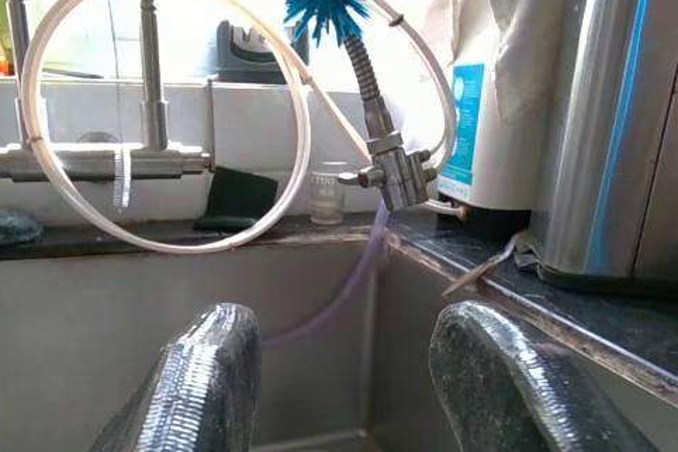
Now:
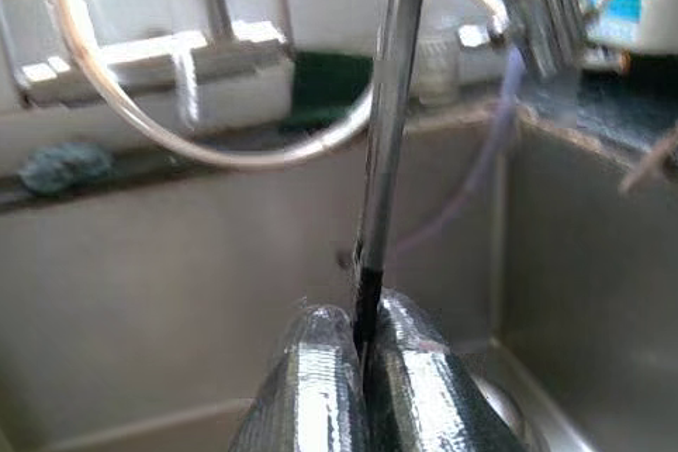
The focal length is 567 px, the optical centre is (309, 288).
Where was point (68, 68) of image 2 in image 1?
[20, 148]
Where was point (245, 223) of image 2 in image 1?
[153, 300]
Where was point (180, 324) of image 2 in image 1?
[77, 386]
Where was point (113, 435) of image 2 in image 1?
out of view
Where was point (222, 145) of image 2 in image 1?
[144, 231]
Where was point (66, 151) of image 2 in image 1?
[2, 216]
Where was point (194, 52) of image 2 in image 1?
[133, 153]
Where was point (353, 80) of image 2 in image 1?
[260, 197]
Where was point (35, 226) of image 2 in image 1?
out of view
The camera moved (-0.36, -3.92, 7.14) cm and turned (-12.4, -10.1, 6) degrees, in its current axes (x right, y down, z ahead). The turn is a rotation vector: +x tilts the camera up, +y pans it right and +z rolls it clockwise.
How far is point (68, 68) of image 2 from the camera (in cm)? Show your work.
In image 1: (20, 148)
Lens distortion: small
With the camera's turn undone = (20, 148) rotated by (12.4, 10.1, -6) degrees = (102, 51)
Disparity in x = 102 - 68 = 34 px
Pixels from centre = 102 - 309 = -207 px
Depth = (focal length · move right - pixels from centre · move ahead) / disparity = (567 · (-0.36) - (-207) · 7.14) / 34 = (-204.12 - (-1477.98)) / 34 = 1273.86 / 34 = 37.5 cm
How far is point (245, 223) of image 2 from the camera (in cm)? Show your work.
In image 1: (153, 300)
Lens distortion: small
With the camera's turn undone = (153, 300) rotated by (12.4, 10.1, -6) degrees = (251, 188)
Disparity in y = 188 - 223 = -35 px
Pixels from centre = 188 - 288 = -100 px
Depth = (focal length · move down - pixels from centre · move ahead) / disparity = (567 · (-3.92) - (-100) · 7.14) / (-35) = (-2222.64 - (-714)) / (-35) = -1508.64 / (-35) = 43.1 cm
